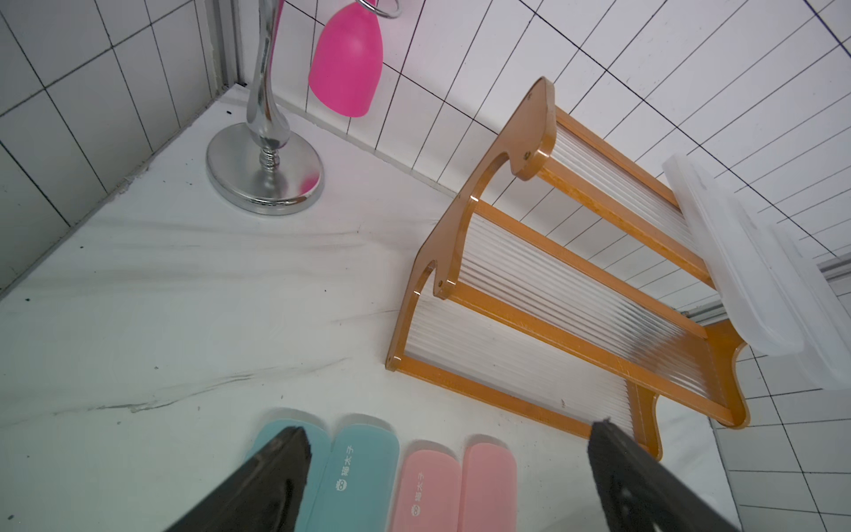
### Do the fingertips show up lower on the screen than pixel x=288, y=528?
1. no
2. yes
1

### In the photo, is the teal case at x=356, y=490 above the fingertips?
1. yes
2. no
2

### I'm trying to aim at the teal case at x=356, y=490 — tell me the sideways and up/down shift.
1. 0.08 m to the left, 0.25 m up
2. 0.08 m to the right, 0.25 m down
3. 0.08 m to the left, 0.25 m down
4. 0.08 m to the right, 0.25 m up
3

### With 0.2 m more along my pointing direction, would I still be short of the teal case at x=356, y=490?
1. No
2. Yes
1

